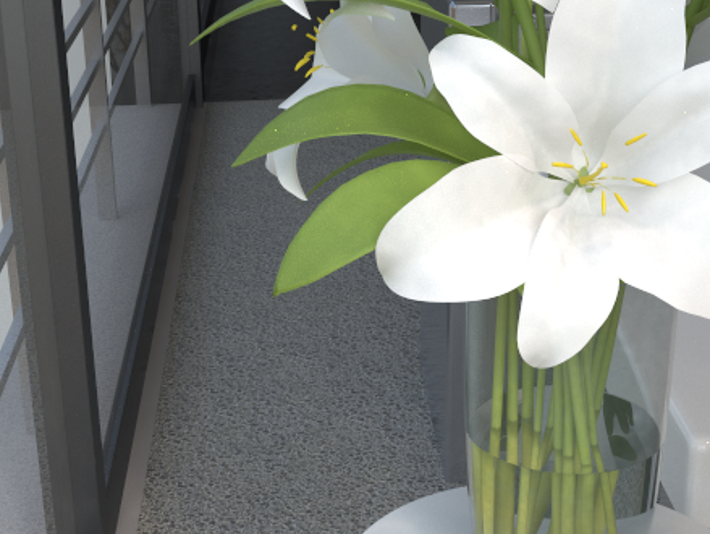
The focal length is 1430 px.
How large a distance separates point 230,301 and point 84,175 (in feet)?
1.25

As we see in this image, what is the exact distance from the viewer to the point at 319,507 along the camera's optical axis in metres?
2.09

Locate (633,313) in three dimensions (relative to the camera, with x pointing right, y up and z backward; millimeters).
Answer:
(173, -29, -911)

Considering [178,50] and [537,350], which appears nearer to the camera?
[537,350]

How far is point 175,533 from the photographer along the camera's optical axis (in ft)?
6.63

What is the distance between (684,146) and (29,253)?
164 centimetres

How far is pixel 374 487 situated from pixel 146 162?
5.77ft

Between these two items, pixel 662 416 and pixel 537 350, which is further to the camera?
pixel 662 416

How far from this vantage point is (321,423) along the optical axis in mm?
2334

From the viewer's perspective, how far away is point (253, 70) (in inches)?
167

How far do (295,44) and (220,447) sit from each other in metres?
2.18

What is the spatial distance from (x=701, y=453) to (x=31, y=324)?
1308 mm

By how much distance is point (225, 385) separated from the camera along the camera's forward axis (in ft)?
8.09

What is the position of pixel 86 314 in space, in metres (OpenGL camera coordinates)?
(-0.32, -0.06, -1.67)

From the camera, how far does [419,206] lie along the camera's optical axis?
2.44 ft

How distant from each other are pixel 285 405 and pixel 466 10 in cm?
80

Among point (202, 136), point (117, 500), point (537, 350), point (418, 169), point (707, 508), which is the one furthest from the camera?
point (202, 136)

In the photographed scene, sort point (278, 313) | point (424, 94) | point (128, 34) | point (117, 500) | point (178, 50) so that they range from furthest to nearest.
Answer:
point (178, 50)
point (128, 34)
point (278, 313)
point (117, 500)
point (424, 94)

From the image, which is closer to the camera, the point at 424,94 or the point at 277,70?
the point at 424,94

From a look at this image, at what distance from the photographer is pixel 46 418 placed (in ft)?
7.23

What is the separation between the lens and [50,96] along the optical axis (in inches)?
60.6

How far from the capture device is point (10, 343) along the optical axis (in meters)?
2.39

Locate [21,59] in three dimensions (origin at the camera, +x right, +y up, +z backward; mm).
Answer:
(-531, 332, -2257)
